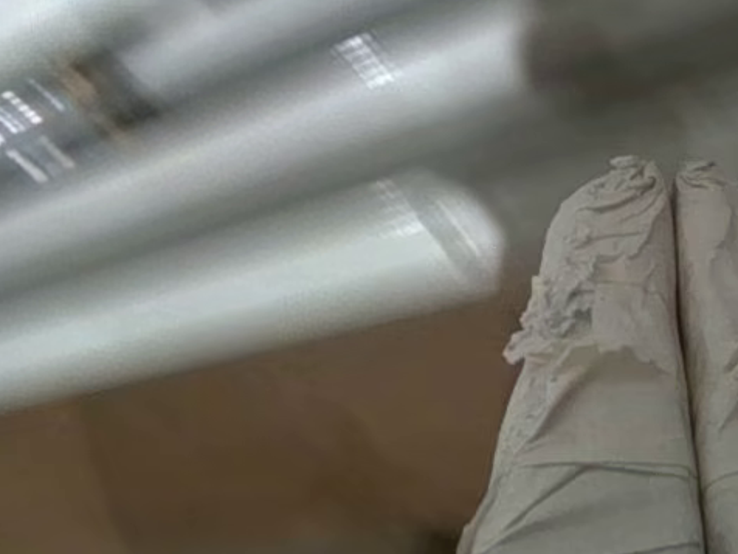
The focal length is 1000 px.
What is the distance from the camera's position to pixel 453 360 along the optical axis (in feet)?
3.42

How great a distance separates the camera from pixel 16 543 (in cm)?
175.9

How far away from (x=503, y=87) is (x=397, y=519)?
3.039 ft

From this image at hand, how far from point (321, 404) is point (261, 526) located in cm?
29.1

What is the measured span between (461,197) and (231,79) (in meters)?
0.11

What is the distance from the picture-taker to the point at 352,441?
1.20m

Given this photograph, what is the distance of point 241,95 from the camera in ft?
1.49

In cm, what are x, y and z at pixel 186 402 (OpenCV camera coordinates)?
(-21.8, 15.7, 132.2)

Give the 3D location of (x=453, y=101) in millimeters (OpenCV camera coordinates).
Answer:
(35, -70, 404)

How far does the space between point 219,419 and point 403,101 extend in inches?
37.00

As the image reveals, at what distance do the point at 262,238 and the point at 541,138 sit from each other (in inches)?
6.28

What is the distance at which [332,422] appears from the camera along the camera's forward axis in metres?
1.20

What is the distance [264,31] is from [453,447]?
763 millimetres

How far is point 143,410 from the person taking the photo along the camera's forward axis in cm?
137.8

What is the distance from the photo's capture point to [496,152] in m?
0.41

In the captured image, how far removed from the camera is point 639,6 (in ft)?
1.11

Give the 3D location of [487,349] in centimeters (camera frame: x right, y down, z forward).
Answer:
(12.2, 7.4, 101.1)

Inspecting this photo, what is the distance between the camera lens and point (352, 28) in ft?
1.32
